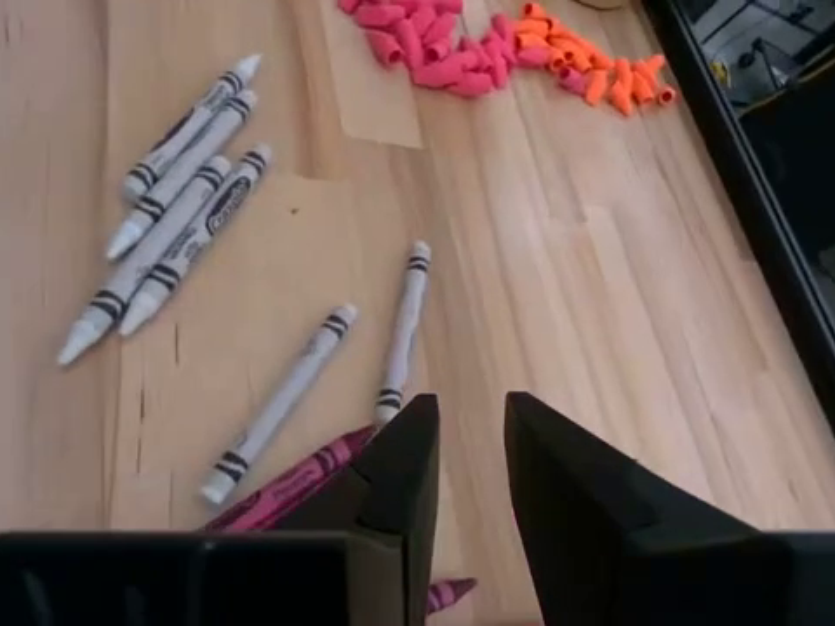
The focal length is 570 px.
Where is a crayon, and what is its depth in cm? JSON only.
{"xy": [244, 452], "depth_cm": 17.3}
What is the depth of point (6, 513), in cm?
14.4
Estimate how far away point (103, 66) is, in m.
0.209
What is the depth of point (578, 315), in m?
0.277
